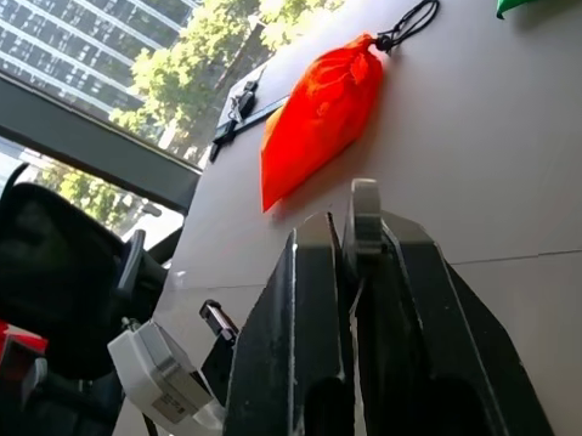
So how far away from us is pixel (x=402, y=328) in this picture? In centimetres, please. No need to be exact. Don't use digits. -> Seven centimetres
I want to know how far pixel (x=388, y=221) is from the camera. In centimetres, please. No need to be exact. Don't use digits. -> Nine centimetres
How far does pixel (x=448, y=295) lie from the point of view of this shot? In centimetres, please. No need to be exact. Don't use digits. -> Seven centimetres
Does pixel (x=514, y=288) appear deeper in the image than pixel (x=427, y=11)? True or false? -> False
